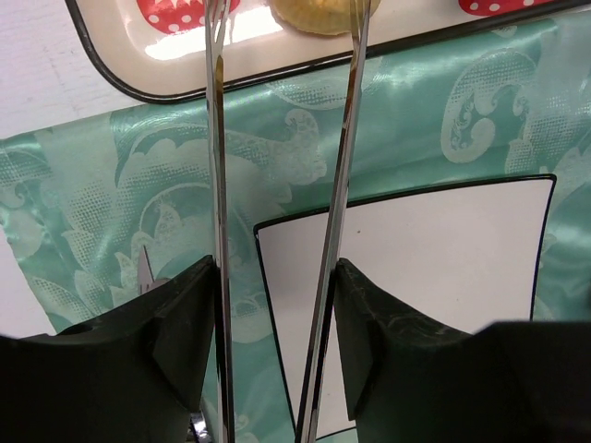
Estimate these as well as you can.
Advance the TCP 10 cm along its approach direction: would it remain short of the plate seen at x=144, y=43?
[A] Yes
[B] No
[A]
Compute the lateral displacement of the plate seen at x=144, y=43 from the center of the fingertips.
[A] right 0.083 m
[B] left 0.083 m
[B]
